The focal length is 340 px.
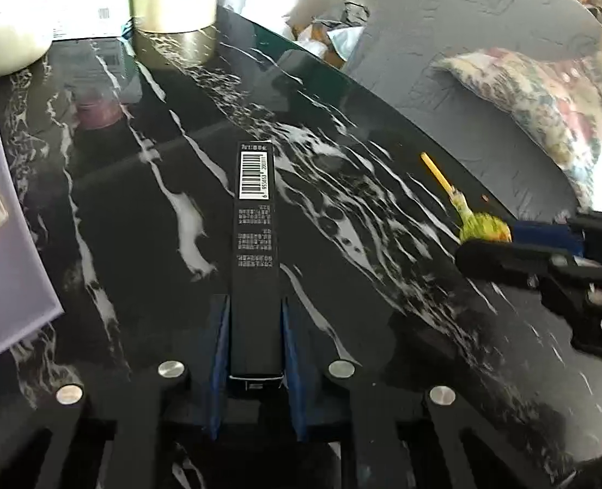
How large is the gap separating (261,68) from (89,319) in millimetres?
250

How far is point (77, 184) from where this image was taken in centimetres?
15.8

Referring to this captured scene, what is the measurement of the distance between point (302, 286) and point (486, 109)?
0.349m

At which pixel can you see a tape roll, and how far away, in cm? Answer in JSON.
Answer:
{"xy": [175, 5], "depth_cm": 27.2}

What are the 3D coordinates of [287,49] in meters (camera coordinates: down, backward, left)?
(-0.203, -0.307, 0.008)

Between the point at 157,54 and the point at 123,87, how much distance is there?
0.070 m

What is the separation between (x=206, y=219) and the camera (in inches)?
6.45

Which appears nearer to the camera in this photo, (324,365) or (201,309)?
(324,365)

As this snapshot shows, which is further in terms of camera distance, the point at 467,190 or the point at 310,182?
the point at 467,190

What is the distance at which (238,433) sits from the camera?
11.1 centimetres

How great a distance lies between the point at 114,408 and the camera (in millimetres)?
62

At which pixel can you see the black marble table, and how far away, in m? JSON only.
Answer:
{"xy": [156, 111], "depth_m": 0.207}

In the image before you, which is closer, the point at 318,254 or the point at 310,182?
the point at 318,254

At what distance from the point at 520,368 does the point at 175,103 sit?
0.939ft

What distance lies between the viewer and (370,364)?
138 mm

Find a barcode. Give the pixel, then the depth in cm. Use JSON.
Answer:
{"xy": [253, 176], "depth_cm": 14.2}

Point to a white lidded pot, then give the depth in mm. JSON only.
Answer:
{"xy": [2, 24], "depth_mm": 163}

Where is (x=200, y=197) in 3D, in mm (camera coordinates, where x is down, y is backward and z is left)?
(-25, -171, 54)

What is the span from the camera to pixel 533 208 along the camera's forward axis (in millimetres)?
332

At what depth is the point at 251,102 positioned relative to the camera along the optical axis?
0.233 metres

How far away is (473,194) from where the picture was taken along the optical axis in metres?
0.224

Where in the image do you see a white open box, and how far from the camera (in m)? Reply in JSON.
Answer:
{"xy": [11, 275], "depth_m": 0.114}
